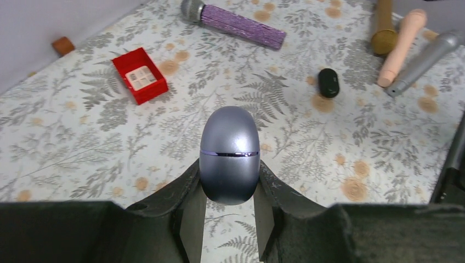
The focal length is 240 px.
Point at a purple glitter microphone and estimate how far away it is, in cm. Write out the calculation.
Pixel: (217, 17)
Edge pixels: (229, 32), (235, 14)
Apparent size = √((235 - 229)² + (32 - 14)²) = 19 px
Physical size ≈ 3.9 cm
Distance = focal length · physical size / apparent size = 240 · 3.9 / 19 = 49.3 cm
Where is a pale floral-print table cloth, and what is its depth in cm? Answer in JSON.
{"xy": [354, 147], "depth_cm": 42.2}
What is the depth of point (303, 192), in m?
0.381
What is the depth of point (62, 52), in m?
0.472
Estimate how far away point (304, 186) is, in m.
0.386
